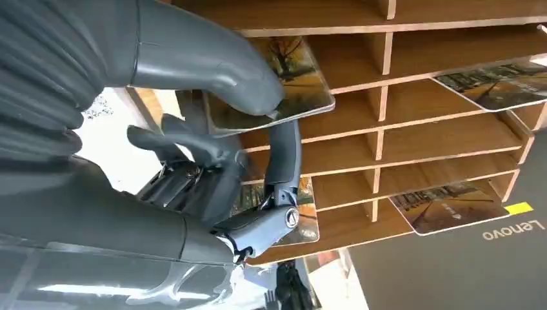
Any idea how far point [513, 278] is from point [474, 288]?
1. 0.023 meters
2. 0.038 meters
2. 0.038 meters
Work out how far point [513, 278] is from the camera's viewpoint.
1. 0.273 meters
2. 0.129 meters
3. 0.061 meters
1. 0.273 meters
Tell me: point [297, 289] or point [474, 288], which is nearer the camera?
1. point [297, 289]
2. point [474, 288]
2. point [474, 288]
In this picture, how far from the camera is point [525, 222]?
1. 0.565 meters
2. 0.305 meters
2. 0.305 meters
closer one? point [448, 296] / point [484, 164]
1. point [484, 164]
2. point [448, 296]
1. point [484, 164]
